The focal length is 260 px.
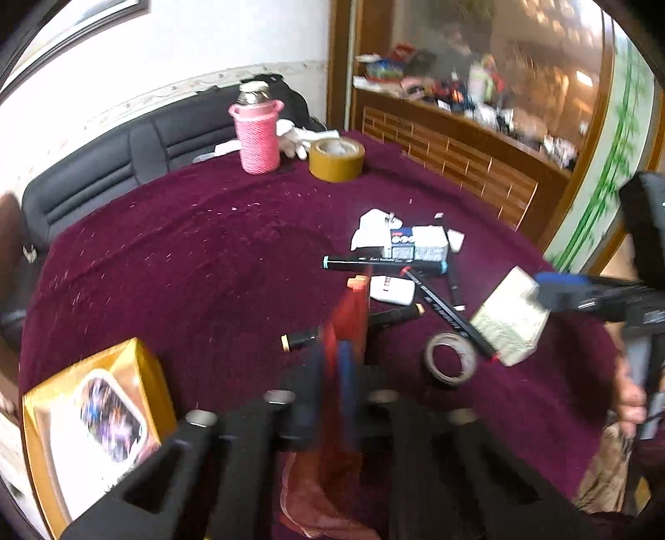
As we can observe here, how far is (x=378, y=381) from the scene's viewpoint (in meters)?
0.086

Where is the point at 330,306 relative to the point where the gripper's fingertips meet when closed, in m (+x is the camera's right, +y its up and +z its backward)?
(0.000, 0.007, -0.138)

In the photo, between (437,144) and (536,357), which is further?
(437,144)

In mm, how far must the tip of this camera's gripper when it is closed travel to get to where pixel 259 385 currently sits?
116

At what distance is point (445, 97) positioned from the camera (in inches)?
31.58

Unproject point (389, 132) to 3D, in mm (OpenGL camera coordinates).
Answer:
(290, 732, -1093)

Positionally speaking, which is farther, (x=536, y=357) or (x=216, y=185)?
(x=216, y=185)

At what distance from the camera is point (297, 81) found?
4.413 ft

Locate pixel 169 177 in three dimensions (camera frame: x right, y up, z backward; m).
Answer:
(-0.375, 0.237, -0.473)

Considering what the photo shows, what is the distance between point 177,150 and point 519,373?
1494 millimetres

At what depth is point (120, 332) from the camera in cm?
22.4

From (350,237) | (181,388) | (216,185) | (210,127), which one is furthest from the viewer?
(210,127)

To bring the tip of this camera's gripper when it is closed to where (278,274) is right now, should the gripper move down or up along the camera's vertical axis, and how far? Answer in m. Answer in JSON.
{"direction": "up", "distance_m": 0.041}

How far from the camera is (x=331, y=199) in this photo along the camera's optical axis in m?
0.407

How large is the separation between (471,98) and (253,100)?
0.971m

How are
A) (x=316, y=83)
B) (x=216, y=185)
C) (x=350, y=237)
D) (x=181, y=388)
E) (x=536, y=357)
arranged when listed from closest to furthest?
(x=181, y=388) < (x=536, y=357) < (x=350, y=237) < (x=216, y=185) < (x=316, y=83)

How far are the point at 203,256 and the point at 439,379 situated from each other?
1.025 ft

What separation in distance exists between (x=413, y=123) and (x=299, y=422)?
121.5 cm

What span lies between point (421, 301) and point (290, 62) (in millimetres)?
1794

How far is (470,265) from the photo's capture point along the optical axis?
319mm

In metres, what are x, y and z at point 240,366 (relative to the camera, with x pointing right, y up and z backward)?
(-0.085, -0.081, -0.218)

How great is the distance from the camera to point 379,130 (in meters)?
1.147

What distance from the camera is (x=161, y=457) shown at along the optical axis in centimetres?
4.6

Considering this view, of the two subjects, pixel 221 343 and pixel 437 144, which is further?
pixel 437 144

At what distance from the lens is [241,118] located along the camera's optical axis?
1.236 feet

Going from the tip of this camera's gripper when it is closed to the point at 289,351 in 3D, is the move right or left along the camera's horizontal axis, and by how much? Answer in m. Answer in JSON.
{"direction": "left", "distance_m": 0.039}

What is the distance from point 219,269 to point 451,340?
277 mm
